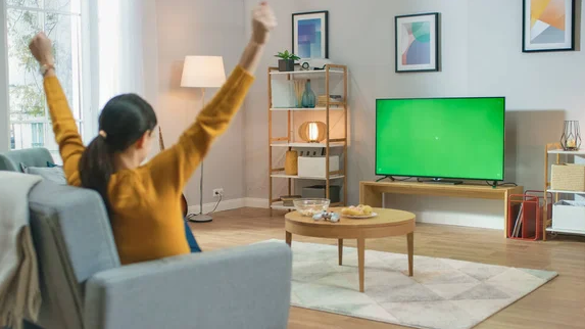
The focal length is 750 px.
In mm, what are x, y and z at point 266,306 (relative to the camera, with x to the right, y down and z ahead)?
(-78, 432, 2281)

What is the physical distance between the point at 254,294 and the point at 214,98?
622 mm

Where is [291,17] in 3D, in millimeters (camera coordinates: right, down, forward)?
(-10, -1474, 7499)

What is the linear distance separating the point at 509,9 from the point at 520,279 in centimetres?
271

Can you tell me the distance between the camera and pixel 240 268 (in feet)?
7.22

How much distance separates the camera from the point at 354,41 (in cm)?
712

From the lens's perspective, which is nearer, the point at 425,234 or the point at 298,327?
the point at 298,327

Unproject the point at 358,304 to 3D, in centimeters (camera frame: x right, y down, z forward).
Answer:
(35, 74, 392)

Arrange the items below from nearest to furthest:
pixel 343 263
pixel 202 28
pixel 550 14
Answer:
pixel 343 263, pixel 550 14, pixel 202 28

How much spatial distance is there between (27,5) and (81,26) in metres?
0.54

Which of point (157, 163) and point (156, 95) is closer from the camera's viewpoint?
point (157, 163)

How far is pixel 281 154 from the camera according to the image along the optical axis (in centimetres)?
773

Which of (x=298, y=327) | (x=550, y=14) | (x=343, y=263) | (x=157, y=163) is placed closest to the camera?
(x=157, y=163)

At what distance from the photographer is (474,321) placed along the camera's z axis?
360cm

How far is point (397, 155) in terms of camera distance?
6.71m

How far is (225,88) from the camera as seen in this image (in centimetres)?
198

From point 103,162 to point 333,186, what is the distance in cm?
514

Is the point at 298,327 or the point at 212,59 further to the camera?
the point at 212,59

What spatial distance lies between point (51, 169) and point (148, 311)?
110 inches

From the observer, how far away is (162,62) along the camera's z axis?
6934 millimetres

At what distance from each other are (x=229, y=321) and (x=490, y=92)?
15.5 feet

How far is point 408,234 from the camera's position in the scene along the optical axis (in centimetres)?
443

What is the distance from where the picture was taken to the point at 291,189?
25.1 feet
